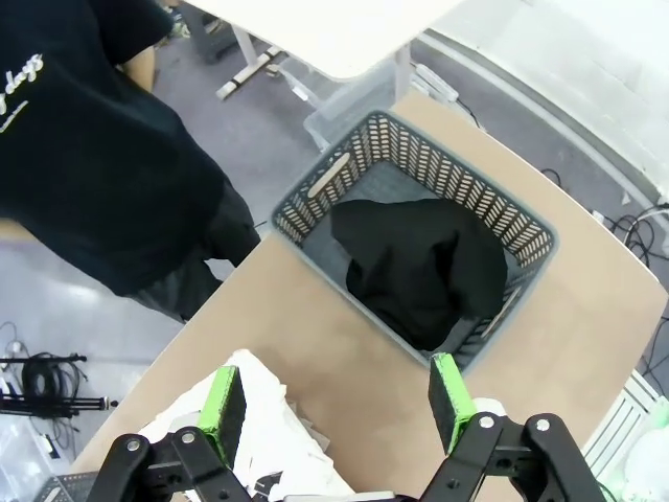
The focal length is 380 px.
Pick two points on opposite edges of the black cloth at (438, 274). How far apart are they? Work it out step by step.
Real size ≈ 19.3 cm
Edge pixels: (347, 276), (506, 273)
Size in the image = √((506 - 347)² + (276 - 273)²) = 159 px
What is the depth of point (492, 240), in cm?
41.8
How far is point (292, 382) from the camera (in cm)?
52.1
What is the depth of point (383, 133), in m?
0.525
